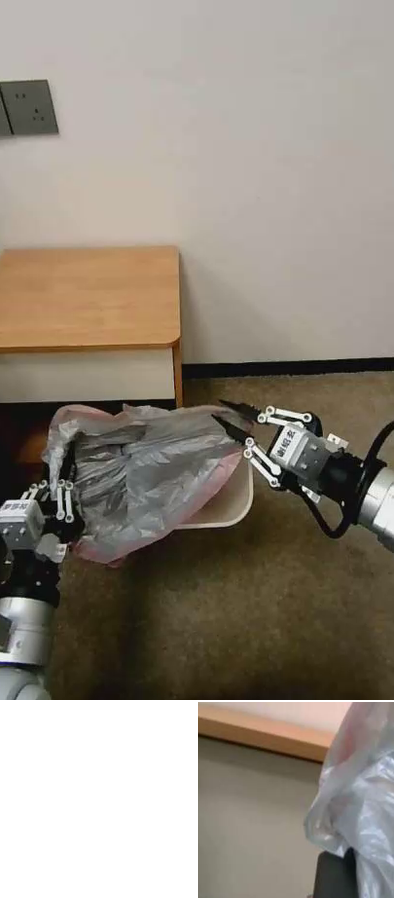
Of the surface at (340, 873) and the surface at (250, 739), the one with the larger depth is the surface at (250, 739).
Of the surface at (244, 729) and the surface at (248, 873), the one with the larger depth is the surface at (248, 873).
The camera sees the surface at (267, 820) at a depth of 12.7 inches.
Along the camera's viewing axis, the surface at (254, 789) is 12.5 inches out.
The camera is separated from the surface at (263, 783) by 12.4 inches.
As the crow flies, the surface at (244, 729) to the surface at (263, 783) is 1.8 inches.
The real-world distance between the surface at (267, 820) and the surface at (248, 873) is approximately 2.1 inches.
